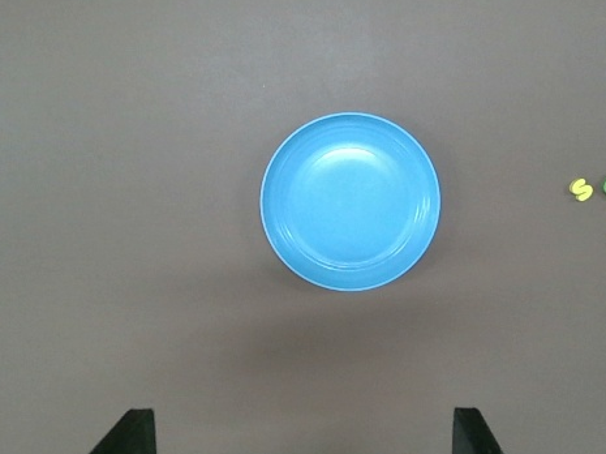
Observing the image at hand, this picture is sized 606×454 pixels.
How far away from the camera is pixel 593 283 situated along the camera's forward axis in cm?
58.1

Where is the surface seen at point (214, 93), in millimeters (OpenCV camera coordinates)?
(-97, -147, 564)

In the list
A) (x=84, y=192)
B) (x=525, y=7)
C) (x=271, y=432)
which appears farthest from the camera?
(x=271, y=432)

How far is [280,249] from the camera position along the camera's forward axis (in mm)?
566

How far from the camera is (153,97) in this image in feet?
1.862

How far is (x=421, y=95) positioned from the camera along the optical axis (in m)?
0.556

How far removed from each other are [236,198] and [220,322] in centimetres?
14.9

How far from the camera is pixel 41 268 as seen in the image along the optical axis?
0.604 metres

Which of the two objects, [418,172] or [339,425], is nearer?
[418,172]

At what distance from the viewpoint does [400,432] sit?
0.620 m

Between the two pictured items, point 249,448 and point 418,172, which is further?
point 249,448

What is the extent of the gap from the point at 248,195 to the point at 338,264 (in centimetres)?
12.9

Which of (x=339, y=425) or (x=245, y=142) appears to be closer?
(x=245, y=142)

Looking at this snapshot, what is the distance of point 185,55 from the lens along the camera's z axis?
0.559m

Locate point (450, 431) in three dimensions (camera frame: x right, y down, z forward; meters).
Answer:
(0.184, 0.255, 0.617)

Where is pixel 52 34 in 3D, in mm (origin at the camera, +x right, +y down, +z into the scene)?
(-269, -207, 561)

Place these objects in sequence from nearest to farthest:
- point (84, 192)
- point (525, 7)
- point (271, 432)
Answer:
point (525, 7) → point (84, 192) → point (271, 432)

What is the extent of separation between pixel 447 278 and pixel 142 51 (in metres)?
0.428

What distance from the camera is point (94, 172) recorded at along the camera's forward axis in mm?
583

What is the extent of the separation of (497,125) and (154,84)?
1.262 feet

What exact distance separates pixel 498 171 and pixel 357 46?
0.697 ft

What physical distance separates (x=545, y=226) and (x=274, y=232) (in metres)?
0.316

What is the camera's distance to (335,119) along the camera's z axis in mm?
542
